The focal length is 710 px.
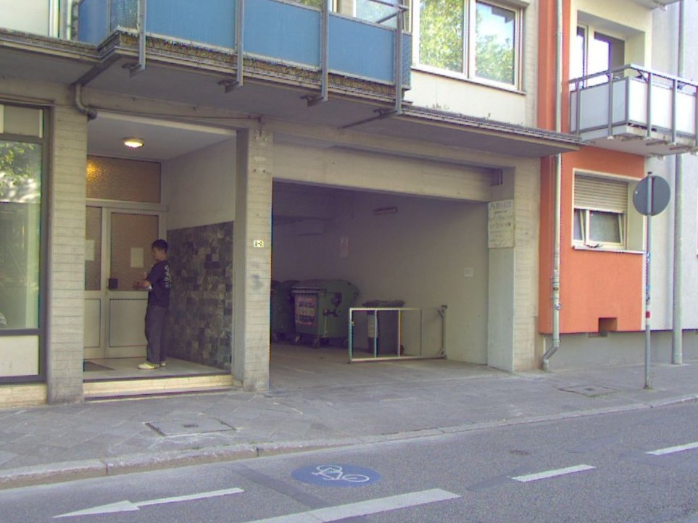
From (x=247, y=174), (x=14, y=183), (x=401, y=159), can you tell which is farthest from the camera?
(x=401, y=159)

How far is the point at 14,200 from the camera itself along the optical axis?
8.43m

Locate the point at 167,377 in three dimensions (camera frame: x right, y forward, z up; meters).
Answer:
(-2.35, 8.94, -1.44)

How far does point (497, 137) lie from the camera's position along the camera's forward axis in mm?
11456

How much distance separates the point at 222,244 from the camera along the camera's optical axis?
9775mm

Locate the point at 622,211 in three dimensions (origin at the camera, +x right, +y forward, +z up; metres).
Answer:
(5.22, 14.85, 0.92)

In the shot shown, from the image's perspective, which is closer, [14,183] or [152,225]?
[14,183]

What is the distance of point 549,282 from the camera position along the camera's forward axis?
503 inches

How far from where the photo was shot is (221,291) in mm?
9563

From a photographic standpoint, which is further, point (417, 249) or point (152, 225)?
point (417, 249)

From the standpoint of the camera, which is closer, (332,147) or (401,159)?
(332,147)

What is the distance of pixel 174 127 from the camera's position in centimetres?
928

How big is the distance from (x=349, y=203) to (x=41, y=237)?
30.4ft

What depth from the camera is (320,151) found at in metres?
10.8

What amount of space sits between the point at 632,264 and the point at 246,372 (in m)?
8.61

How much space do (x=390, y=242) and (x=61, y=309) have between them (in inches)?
333

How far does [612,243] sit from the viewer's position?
14.1 metres

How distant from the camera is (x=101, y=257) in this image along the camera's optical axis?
10.6 meters

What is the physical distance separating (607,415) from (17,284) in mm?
7296

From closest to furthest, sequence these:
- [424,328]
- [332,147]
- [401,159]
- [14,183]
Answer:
[14,183]
[332,147]
[401,159]
[424,328]

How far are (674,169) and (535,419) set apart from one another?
325 inches

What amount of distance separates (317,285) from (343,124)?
18.0 feet

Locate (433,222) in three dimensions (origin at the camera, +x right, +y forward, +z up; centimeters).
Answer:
(158, 1425, 74)
